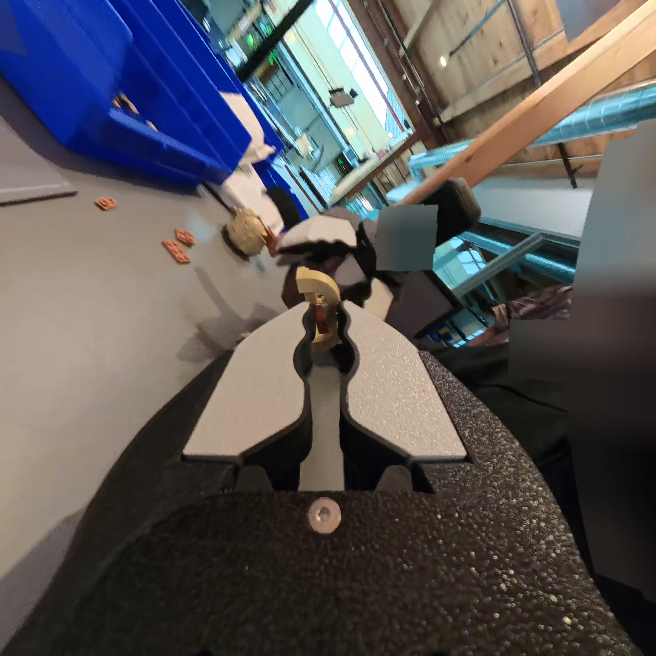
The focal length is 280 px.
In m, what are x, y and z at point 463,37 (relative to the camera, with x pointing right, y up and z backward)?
(1.793, 3.850, -3.642)

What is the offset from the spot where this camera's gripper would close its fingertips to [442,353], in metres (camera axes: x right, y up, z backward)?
(0.190, -0.052, -0.312)

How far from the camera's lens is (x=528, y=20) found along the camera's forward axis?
9.145 ft

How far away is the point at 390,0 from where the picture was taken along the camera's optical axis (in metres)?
4.26

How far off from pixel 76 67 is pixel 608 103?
2.87 metres

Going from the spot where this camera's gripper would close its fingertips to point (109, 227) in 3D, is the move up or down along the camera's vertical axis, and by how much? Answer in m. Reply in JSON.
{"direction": "up", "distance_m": 0.066}

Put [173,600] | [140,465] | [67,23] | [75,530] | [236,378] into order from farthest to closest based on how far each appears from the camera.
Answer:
[67,23] > [75,530] > [236,378] > [140,465] > [173,600]

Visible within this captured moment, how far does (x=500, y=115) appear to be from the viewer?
3.84 m

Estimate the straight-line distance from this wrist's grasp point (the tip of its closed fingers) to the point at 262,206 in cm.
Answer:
40.5

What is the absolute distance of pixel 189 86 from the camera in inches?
14.06

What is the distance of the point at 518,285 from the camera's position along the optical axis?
4.58 m

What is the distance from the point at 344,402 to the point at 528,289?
5.52 meters

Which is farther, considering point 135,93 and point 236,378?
point 135,93

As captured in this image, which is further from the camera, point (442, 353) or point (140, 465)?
point (442, 353)

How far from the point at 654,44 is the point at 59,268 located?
2.41 meters

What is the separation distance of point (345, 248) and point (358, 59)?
6734 mm

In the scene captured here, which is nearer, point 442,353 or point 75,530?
point 75,530

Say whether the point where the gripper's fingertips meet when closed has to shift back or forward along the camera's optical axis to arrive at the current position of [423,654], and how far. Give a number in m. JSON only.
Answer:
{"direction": "back", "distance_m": 0.107}

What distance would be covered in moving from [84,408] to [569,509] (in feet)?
1.22

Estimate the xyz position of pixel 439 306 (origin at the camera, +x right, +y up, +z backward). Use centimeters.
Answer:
(36.5, 6.9, -90.3)

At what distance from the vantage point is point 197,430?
6.8 centimetres

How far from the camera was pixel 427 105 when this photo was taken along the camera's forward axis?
15.938 feet

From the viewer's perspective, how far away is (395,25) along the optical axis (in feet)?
14.54

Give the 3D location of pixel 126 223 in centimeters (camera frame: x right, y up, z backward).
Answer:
(-16.7, 8.6, -22.8)

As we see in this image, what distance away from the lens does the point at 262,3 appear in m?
4.71

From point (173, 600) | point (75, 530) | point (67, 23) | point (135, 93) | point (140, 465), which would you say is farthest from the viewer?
point (135, 93)
